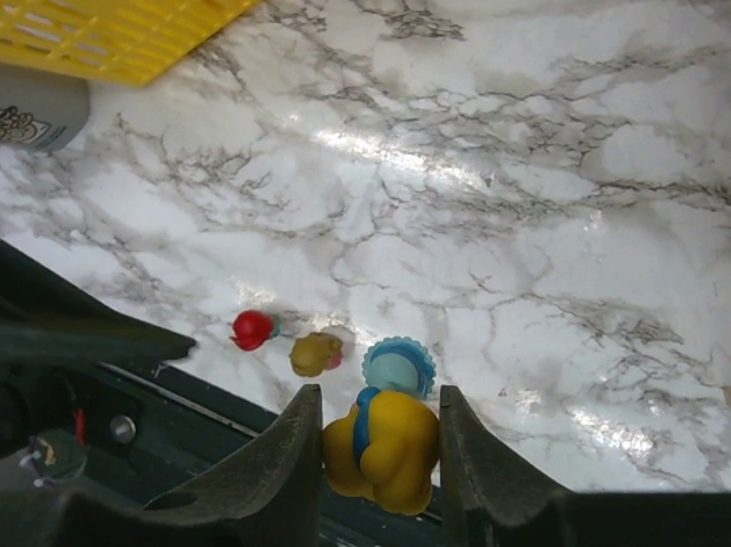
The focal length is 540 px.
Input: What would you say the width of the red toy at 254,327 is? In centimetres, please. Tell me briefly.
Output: Edge to edge, the red toy at 254,327 spans 3.8 cm.
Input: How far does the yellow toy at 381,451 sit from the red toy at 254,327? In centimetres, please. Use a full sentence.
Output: The direct distance between the red toy at 254,327 and the yellow toy at 381,451 works out to 39.8 cm.
